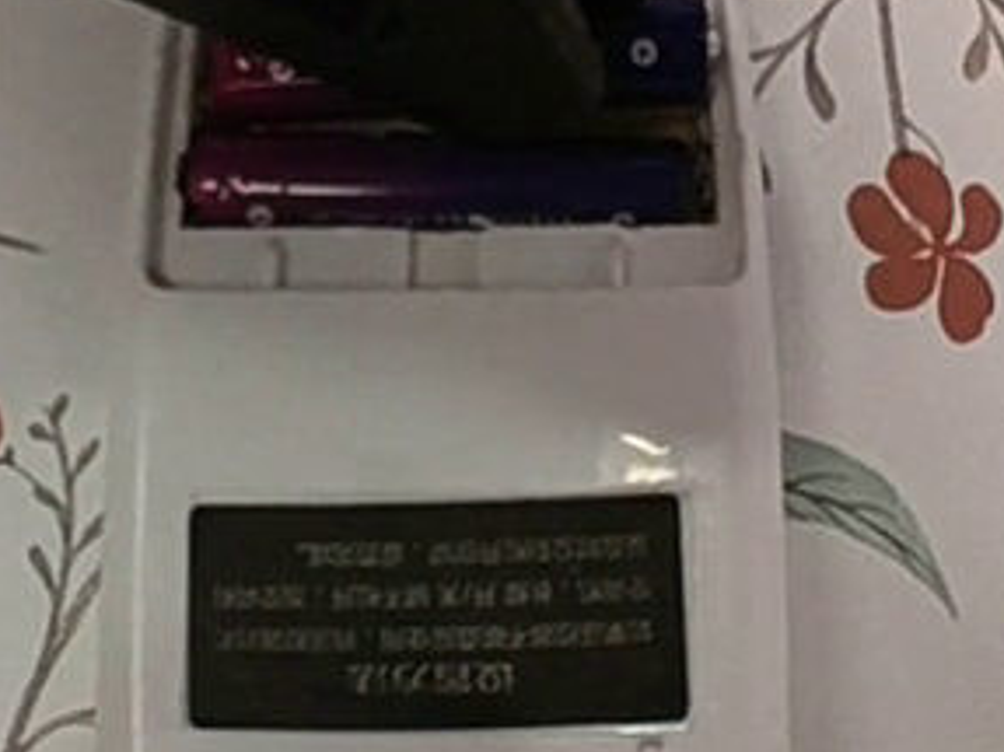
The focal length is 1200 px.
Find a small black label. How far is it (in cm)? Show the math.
Location: (355, 617)
Edges: (191, 623), (680, 607)
Span in pixels = sqrt((680 - 191)^2 + (623 - 607)^2) = 489 px
Physical span: about 3.6 cm
Depth = focal length * physical span / span in pixels = 1200 * 3.6 / 489 = 8.8 cm
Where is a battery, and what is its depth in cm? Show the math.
Location: (239, 180)
Edges: (183, 178), (704, 187)
Span in pixels = sqrt((704 - 183)^2 + (187 - 178)^2) = 521 px
Physical span: about 4.3 cm
Depth = focal length * physical span / span in pixels = 1200 * 4.3 / 521 = 9.9 cm
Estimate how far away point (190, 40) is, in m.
0.10
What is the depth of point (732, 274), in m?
0.09
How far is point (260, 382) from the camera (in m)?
0.09
